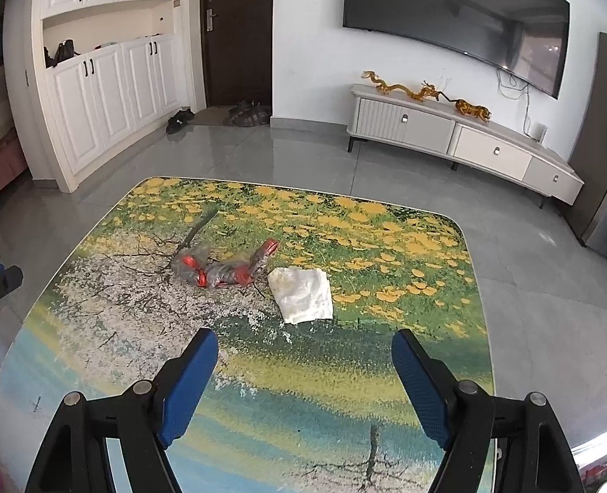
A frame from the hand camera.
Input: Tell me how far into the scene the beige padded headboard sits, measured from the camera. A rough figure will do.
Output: I don't see the beige padded headboard anywhere in the frame.
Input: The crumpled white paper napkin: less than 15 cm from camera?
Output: No
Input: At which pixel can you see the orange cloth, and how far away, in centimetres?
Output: No orange cloth in view, so I can't say.
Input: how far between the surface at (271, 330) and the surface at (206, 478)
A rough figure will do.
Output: Approx. 16 cm
